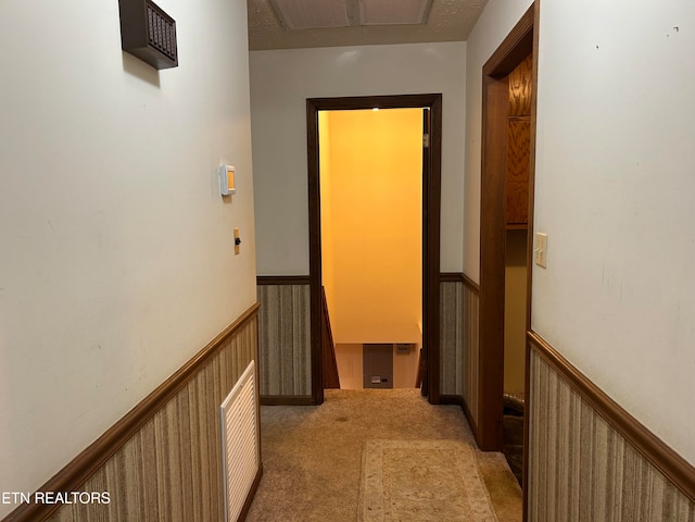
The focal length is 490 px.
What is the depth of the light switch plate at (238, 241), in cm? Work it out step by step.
Edges: (237, 228), (238, 255)
Real size ≈ 11.1 cm
Apparent size = √((238 − 237)² + (255 − 228)²) = 27 px
Depth = focal length × real size ÷ apparent size = 490 × 11.1 ÷ 27 = 201.4 cm
